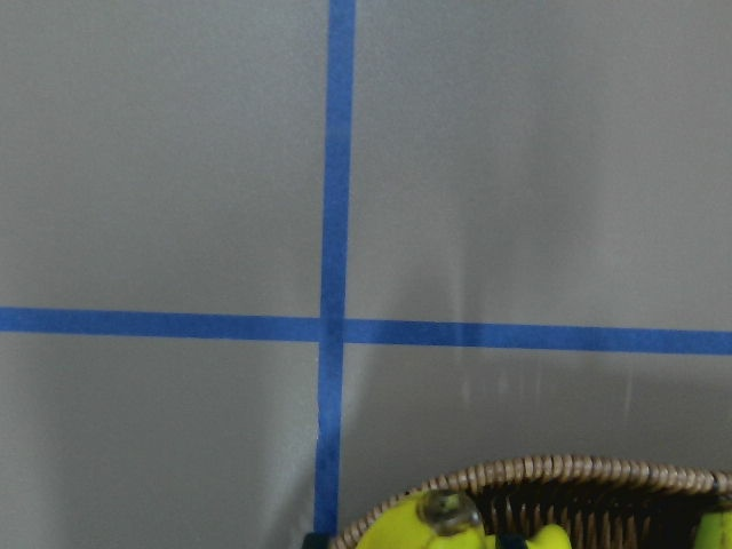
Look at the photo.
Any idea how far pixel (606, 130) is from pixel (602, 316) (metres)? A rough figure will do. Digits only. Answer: 0.07
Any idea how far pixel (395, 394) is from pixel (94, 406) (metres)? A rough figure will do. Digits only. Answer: 0.12
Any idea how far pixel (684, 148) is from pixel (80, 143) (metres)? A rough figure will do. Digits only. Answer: 0.24
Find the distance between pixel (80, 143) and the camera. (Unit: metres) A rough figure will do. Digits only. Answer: 0.21
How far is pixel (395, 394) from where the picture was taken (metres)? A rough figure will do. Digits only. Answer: 0.22
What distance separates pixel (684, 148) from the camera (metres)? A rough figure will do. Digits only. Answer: 0.21
